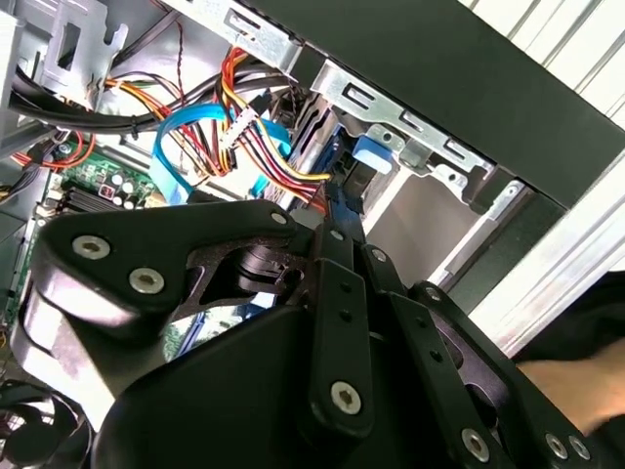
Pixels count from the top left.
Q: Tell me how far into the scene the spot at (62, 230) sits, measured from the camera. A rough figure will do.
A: 7 centimetres
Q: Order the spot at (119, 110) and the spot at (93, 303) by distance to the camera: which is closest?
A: the spot at (93, 303)
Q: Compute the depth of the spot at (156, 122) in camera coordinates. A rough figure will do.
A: 25 centimetres
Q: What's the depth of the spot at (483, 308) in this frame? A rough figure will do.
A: 42 centimetres
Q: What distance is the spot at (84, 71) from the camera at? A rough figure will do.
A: 23 centimetres
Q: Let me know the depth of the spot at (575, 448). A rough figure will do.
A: 8 centimetres
